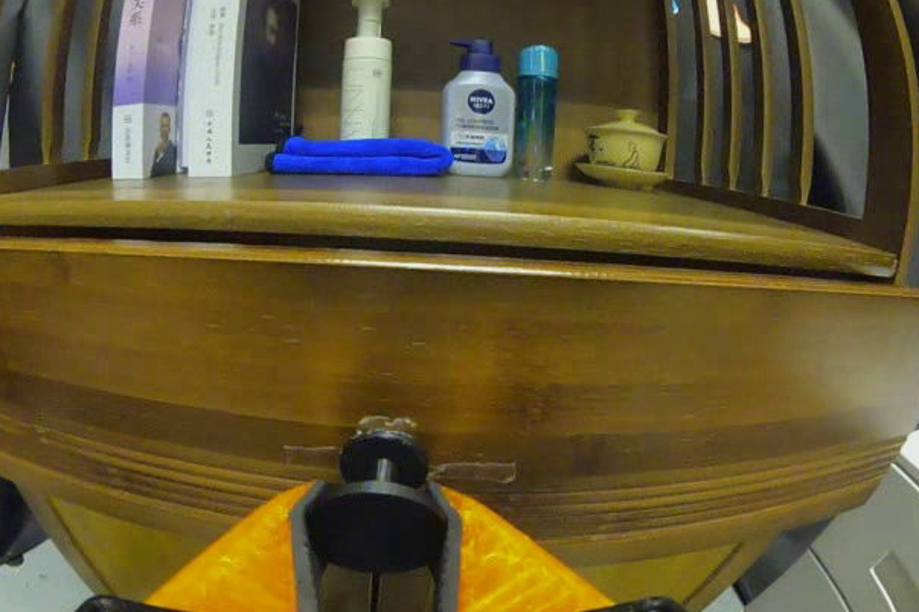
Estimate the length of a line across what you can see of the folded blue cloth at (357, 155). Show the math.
Real span ≈ 13.7 cm
Endpoints: (272, 155), (453, 157)
Span in pixels = √((453 - 272)² + (157 - 155)²) = 181 px
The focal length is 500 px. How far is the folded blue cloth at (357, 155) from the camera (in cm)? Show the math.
Distance from the camera = focal length × real span / span in pixels = 500 × 13.7 / 181 = 37.8 cm
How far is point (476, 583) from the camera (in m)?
0.089
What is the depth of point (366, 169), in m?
0.355
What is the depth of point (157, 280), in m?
0.167
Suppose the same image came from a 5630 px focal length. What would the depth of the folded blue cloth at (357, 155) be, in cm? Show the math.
Distance from the camera = focal length × real span / span in pixels = 5630 × 13.7 / 181 = 426.1 cm
